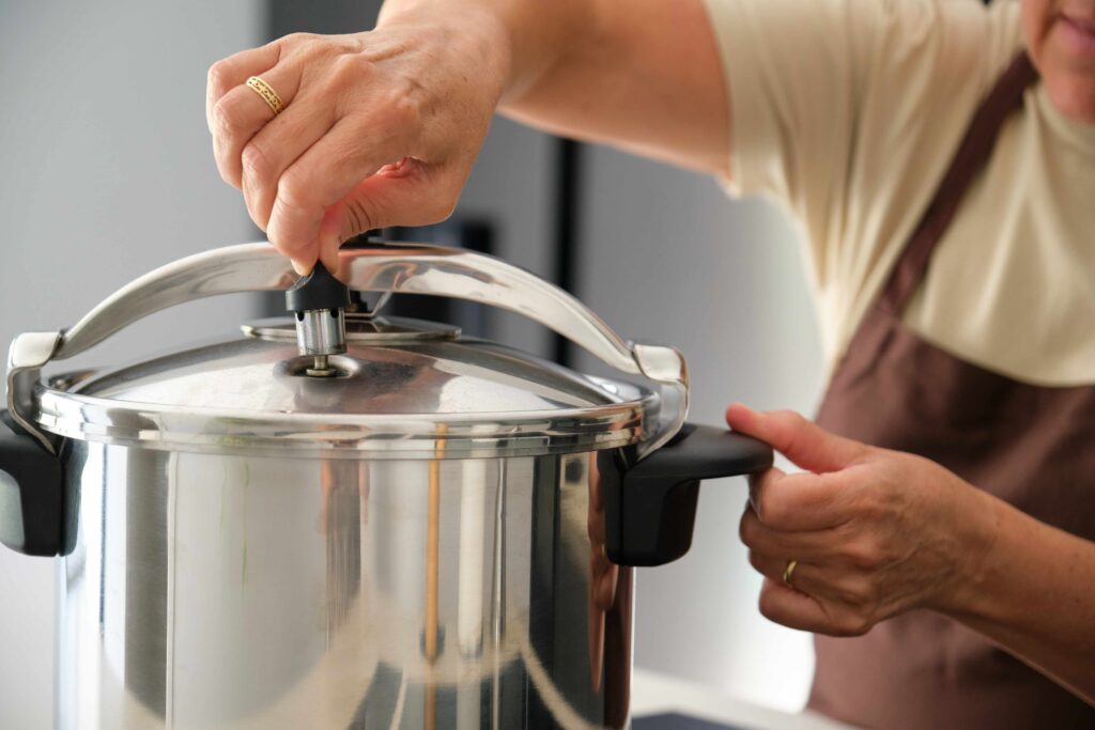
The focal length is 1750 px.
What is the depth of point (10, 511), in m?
0.72
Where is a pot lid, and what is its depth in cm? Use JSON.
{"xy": [357, 401], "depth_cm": 67.5}
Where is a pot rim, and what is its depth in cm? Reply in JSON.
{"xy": [351, 425], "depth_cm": 65.2}
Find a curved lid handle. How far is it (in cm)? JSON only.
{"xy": [358, 276], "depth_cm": 72.1}
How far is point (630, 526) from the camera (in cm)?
72.5
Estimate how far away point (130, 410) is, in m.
0.67
